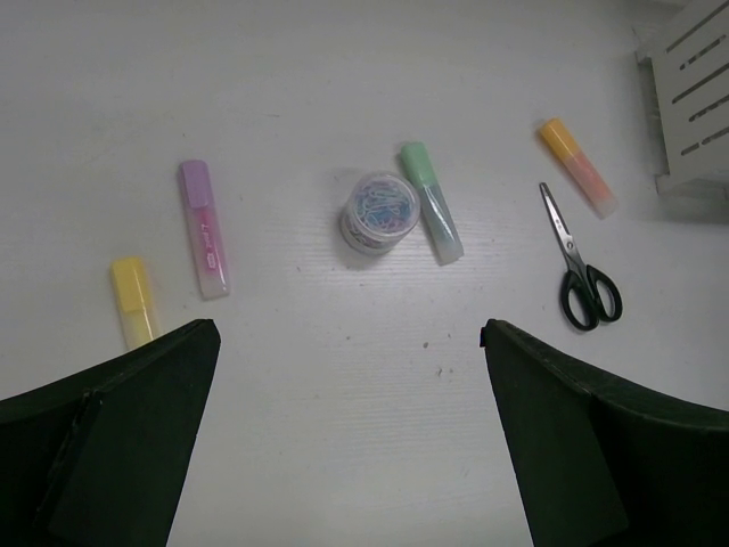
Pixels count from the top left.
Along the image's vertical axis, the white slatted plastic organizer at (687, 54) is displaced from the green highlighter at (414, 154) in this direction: up.
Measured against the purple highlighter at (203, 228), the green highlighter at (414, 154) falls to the right in the image.
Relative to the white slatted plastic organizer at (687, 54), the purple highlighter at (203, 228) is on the left in the image.
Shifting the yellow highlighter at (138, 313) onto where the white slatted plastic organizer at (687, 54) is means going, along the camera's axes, 52 centimetres right, 27 centimetres up and 13 centimetres forward.
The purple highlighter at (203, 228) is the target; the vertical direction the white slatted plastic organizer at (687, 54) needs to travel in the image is down.
